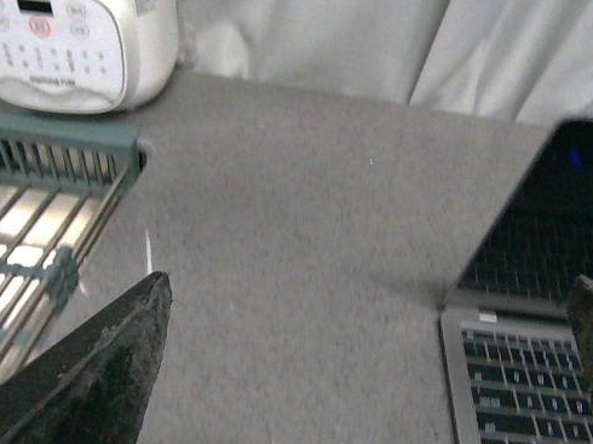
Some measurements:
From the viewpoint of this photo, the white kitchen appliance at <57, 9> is 45.7 cm away.
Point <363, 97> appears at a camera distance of 67.5 cm.
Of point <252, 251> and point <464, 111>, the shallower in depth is point <252, 251>.
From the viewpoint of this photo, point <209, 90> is 64.2 cm away.
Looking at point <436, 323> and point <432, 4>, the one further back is point <432, 4>.
